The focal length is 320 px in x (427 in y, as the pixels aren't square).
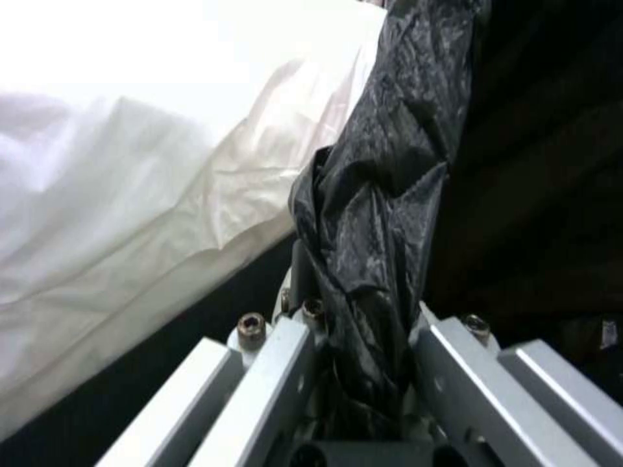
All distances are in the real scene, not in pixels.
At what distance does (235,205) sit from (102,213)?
127 millimetres

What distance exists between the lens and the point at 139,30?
0.892ft

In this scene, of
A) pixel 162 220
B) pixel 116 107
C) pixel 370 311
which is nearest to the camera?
pixel 370 311

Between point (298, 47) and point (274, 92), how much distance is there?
0.240 ft

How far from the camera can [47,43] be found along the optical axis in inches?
8.84

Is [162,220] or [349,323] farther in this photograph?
[162,220]

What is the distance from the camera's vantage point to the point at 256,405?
0.072 metres

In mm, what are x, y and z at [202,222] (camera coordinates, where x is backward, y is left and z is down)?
(-315, 110, -7)

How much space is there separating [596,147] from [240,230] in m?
0.301

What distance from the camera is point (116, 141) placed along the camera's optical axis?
0.241m

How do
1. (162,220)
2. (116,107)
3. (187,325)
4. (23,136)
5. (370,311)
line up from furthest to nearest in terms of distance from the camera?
1. (187,325)
2. (162,220)
3. (116,107)
4. (23,136)
5. (370,311)

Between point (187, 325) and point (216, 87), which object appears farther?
point (187, 325)

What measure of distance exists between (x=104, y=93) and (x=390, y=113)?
23.0 centimetres

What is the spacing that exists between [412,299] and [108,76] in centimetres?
25.8

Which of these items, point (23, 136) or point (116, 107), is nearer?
point (23, 136)

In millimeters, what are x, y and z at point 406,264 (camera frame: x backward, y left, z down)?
(-97, -29, 8)

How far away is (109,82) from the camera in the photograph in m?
0.238

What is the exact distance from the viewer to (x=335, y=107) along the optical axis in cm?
44.3

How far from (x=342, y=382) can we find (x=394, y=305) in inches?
1.03

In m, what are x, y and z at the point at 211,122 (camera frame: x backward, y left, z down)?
(-0.293, 0.093, -0.075)

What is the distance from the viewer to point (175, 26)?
0.965ft

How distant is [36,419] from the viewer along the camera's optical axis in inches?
10.50

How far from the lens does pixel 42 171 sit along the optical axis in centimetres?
21.2
